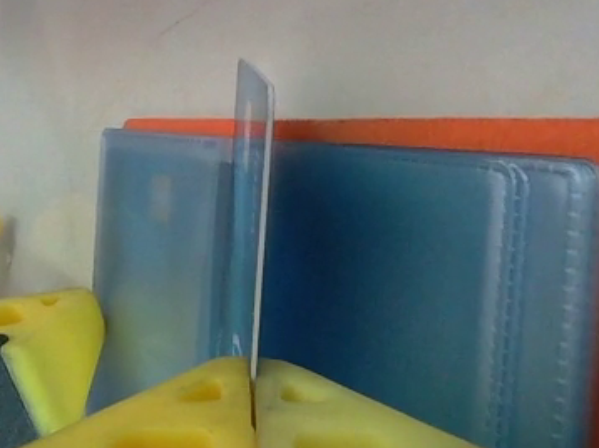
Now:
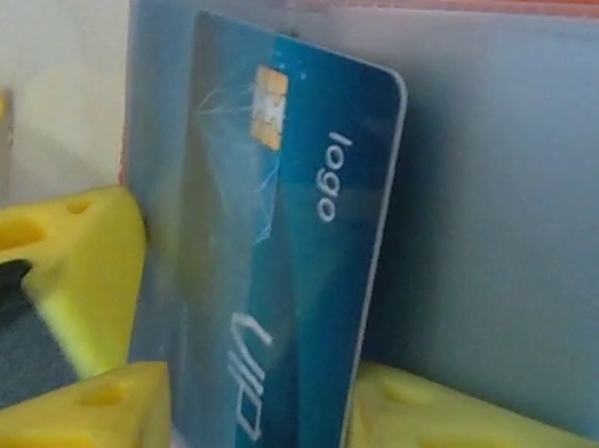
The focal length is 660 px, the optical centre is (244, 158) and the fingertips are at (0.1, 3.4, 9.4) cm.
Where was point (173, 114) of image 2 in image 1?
[131, 238]
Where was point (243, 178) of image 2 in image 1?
[182, 287]
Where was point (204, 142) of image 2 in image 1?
[154, 259]
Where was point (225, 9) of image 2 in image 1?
[174, 155]
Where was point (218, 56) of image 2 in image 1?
[166, 191]
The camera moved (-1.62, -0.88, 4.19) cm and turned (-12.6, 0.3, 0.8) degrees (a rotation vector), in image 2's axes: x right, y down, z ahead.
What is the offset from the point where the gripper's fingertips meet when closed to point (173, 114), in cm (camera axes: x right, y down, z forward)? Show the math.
In image 1: (131, 238)
Lens distortion: small
With the camera's turn undone = (131, 238) rotated by (12.6, -0.3, -0.8) degrees = (128, 94)
Parallax in x = 128 - 173 = -45 px
Pixels from centre = 128 - 244 = -116 px
Depth = (focal length × move right - pixels from centre × move ahead) / parallax = (660 × (-1.62) - (-116) × 4.19) / (-45) = (-1069.2 - (-486.04)) / (-45) = -583.16 / (-45) = 13.0 cm
Right of the camera = (x - centre x) × depth / focal length = (173 - 244) × 13.0 / 660 = -1.4 cm
Down from the camera = (y - centre y) × depth / focal length = (114 - 158) × 13.0 / 660 = -0.9 cm
Offset = (right, down, depth) - fingertips = (-1.4, -0.9, 13.0) - (0.1, 3.4, 9.4) = (-1.5, -4.3, 3.6) cm
Is that point where the fingertips would close? no
